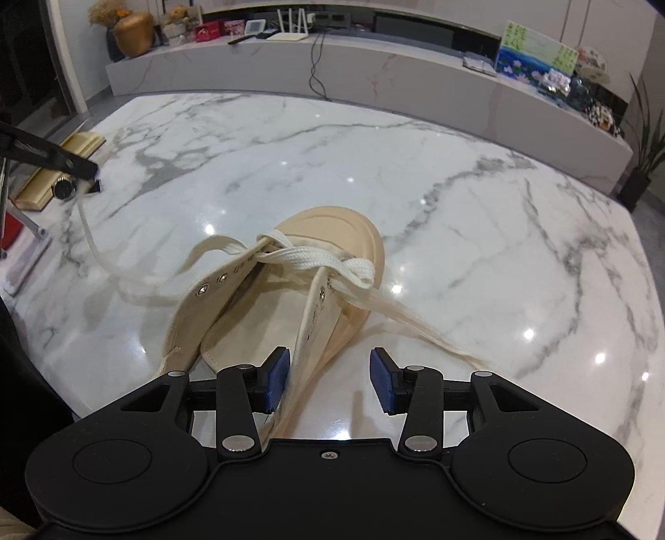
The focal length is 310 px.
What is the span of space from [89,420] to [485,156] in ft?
1.707

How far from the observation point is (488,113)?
1.135 m

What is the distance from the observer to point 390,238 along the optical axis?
310 mm

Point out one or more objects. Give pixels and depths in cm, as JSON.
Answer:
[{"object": "shoe", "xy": [290, 290], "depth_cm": 20.5}, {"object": "desk", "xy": [498, 249], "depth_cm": 30.6}]

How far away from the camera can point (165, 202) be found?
1.123 feet

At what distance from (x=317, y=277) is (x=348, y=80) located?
1462 millimetres

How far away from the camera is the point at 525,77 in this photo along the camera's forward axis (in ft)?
3.424

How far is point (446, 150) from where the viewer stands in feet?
1.355

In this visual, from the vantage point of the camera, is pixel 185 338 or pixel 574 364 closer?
pixel 185 338

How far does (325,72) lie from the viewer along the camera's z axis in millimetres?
1274

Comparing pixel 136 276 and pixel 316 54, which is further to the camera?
pixel 316 54

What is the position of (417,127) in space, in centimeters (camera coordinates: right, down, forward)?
(14.3, -24.9, 45.2)

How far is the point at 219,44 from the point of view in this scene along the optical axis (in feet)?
4.241

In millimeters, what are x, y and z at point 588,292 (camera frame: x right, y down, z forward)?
(306, 15, 274)

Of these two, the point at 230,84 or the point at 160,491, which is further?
the point at 230,84

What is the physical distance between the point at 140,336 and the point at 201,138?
33.4cm

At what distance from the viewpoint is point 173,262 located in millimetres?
289

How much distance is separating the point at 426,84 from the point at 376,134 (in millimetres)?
1042
